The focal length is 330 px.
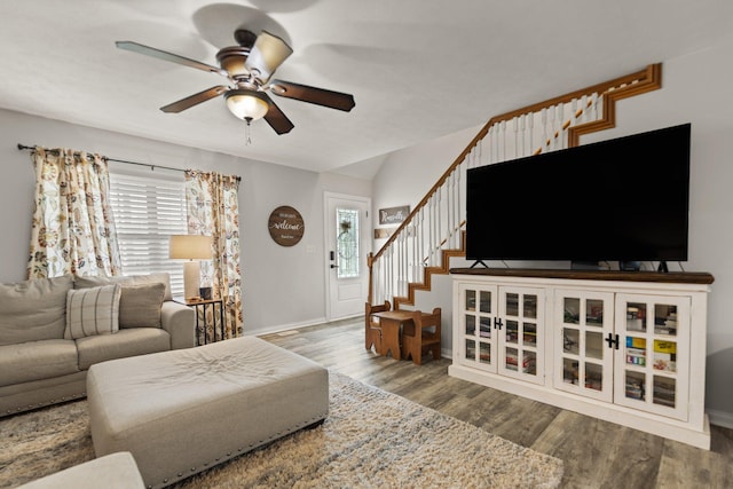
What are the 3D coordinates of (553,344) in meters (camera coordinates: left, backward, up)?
(-1.40, -2.49, -0.75)

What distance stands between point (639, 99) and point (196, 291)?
14.5ft

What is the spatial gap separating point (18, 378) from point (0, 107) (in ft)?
7.76

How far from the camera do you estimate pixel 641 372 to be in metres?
2.13

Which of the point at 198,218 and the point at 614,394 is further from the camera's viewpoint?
the point at 198,218

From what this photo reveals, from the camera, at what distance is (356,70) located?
2375 millimetres

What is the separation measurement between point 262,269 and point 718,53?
15.6 feet

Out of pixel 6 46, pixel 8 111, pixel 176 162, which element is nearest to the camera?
pixel 6 46

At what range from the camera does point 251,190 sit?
4543 millimetres

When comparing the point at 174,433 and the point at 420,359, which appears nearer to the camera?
the point at 174,433

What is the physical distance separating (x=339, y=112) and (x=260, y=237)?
229 centimetres

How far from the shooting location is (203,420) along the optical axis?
1647 mm

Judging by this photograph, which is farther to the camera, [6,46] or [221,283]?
[221,283]

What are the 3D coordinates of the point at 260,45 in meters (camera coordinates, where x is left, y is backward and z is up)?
(0.53, -1.64, 0.99)

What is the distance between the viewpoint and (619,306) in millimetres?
2205

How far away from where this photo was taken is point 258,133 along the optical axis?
356 cm

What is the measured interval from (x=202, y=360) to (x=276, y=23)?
7.02 ft

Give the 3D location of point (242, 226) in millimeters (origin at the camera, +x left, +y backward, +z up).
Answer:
(1668, -4453, 246)

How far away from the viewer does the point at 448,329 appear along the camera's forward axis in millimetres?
3607

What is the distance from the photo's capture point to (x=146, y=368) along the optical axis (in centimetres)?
206

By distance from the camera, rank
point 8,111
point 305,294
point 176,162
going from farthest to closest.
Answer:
1. point 305,294
2. point 176,162
3. point 8,111

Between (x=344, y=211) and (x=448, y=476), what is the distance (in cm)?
449

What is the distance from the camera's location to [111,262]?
11.2ft
